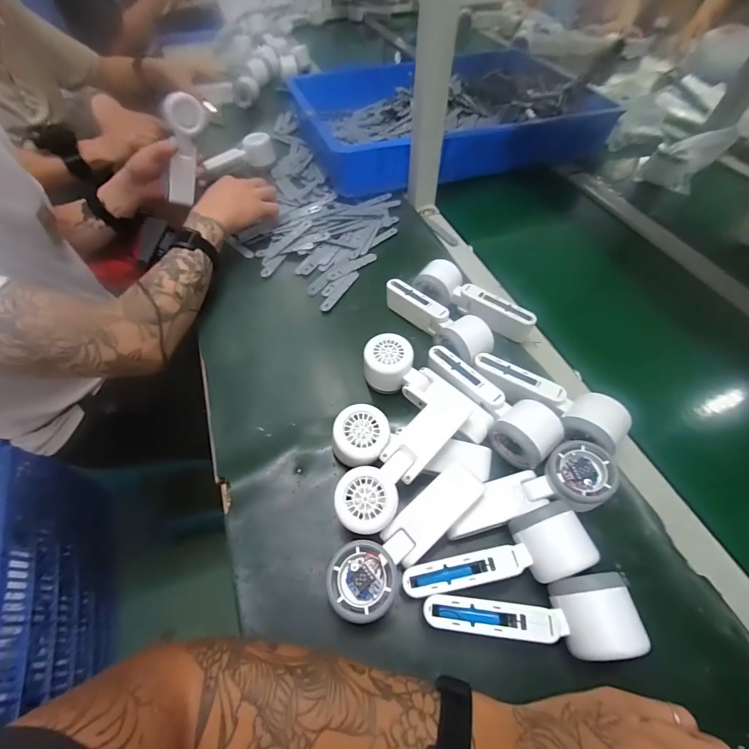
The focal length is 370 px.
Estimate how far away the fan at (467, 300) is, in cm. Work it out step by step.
Edges: (422, 269), (530, 333)
True size ≈ 17.0 cm
Size in pixels = √((530 − 422)² + (333 − 269)²) = 126 px
Distance from the camera = focal length × true size / size in pixels = 370 × 17.0 / 126 = 49.9 cm
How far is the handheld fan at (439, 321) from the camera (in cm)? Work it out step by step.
Edges: (386, 284), (491, 351)
True size ≈ 16.6 cm
Size in pixels = √((491 − 386)² + (351 − 284)²) = 125 px
Distance from the camera = focal length × true size / size in pixels = 370 × 16.6 / 125 = 49.1 cm
